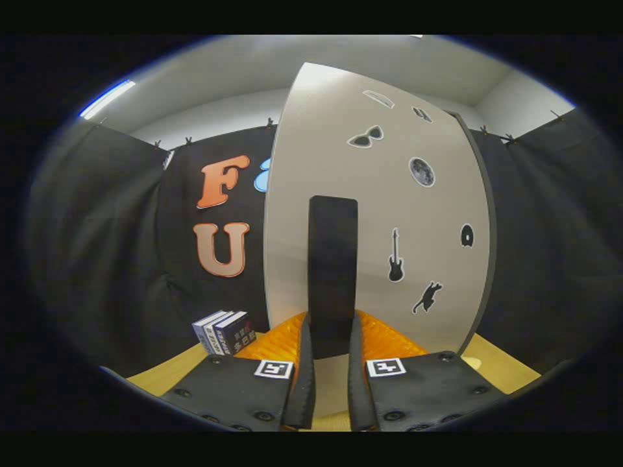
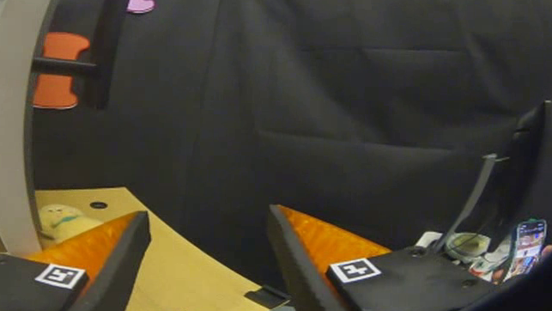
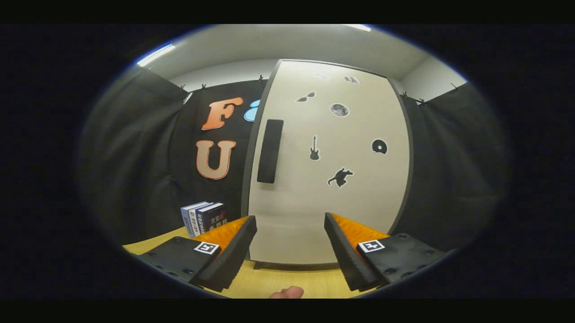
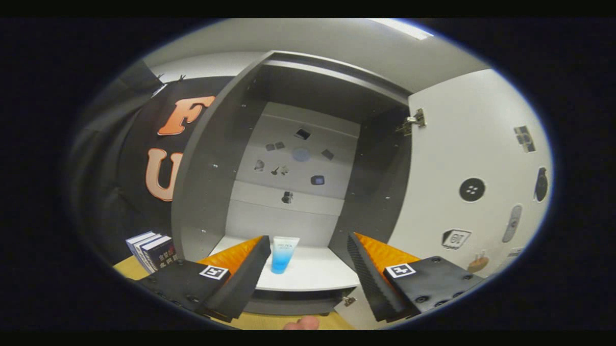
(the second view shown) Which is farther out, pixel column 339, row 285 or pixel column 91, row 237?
pixel column 91, row 237

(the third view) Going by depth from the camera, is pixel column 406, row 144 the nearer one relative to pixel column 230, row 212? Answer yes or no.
yes

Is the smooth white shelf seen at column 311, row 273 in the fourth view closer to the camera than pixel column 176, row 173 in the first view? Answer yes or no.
yes

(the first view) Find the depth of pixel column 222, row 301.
approx. 871 millimeters

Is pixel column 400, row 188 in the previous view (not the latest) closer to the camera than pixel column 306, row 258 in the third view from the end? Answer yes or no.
no

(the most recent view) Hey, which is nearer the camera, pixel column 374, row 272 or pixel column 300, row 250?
pixel column 374, row 272

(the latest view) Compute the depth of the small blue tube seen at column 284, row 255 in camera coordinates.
approx. 327 millimeters

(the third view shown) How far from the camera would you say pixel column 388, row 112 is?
approx. 306 millimeters

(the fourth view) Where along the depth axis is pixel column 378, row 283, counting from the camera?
approx. 63 millimeters

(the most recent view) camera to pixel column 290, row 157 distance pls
approx. 580 millimeters

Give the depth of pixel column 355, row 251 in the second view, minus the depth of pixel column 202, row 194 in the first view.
-823 millimeters

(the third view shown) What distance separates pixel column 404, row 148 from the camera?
approx. 292 millimeters

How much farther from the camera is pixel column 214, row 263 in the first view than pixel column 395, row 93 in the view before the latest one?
564 millimeters

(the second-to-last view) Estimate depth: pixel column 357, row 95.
approx. 315 millimeters

